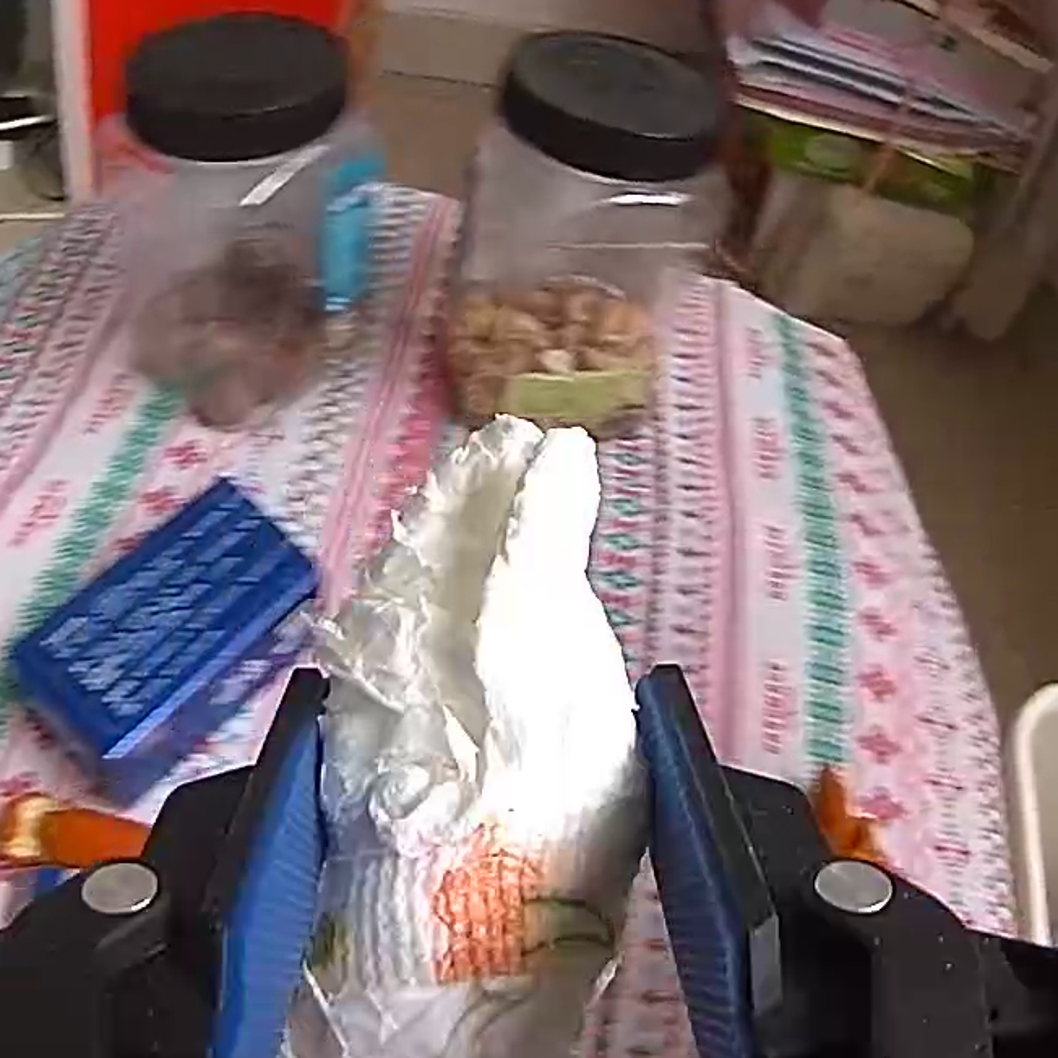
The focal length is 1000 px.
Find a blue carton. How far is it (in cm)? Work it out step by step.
Location: (179, 628)
Edges: (112, 567), (237, 709)
Span in pixels = √((237 - 112)² + (709 - 567)²) = 189 px
Physical span ≈ 6.7 cm
Depth = focal length × physical span / span in pixels = 1000 × 6.7 / 189 = 35.4 cm
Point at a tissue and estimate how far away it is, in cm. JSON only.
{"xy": [485, 774], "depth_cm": 10.0}
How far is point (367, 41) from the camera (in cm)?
109.3
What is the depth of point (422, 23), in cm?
123.0
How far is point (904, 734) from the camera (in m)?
0.38
